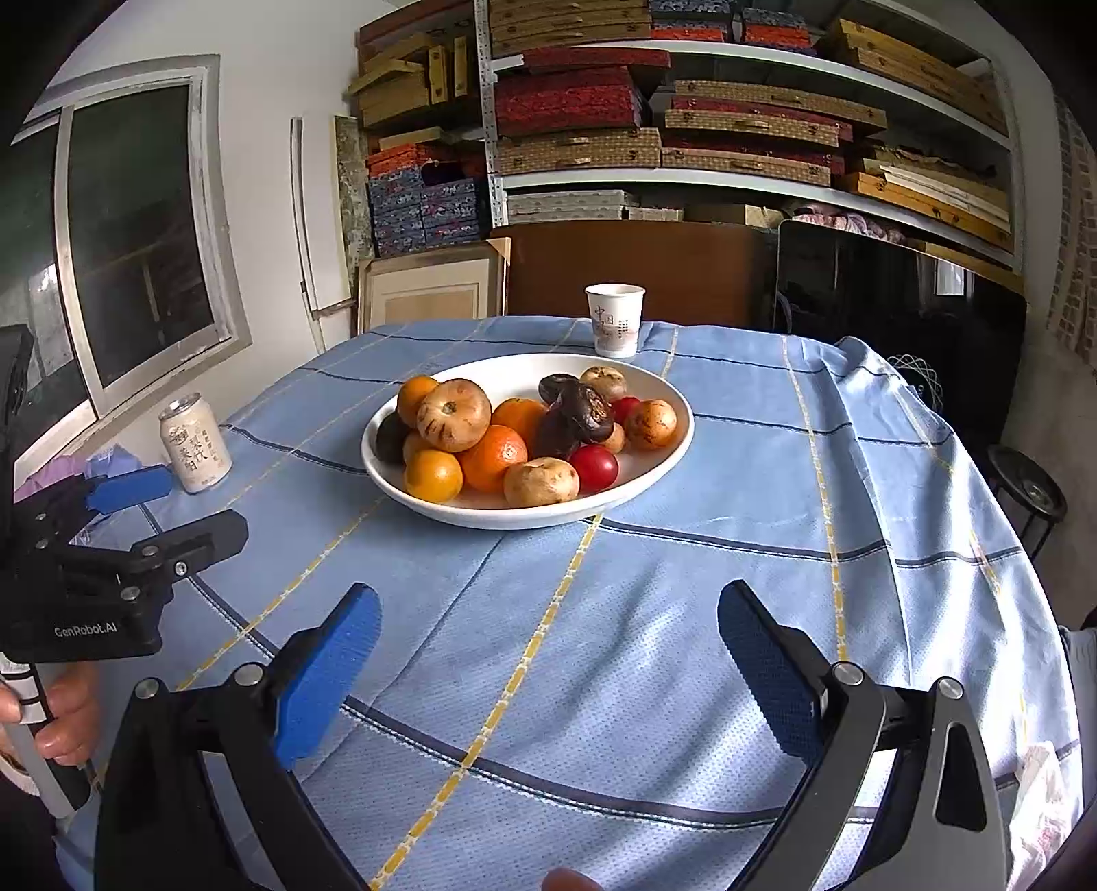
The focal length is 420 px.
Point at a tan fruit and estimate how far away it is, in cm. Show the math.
Pixel: (454, 412)
Edges: (428, 442), (481, 388)
Span in pixels = √((481 − 428)² + (442 − 388)²) = 76 px
Real span ≈ 4.7 cm
Distance = focal length × real span / span in pixels = 420 × 4.7 / 76 = 26.0 cm
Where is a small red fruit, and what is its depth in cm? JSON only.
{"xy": [596, 465], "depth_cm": 26.8}
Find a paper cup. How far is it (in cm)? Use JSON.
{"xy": [615, 304], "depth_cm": 47.0}
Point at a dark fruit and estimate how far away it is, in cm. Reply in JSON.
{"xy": [394, 431], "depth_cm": 29.2}
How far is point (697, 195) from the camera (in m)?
1.12
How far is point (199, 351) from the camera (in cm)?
101.8
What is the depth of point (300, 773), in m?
0.13
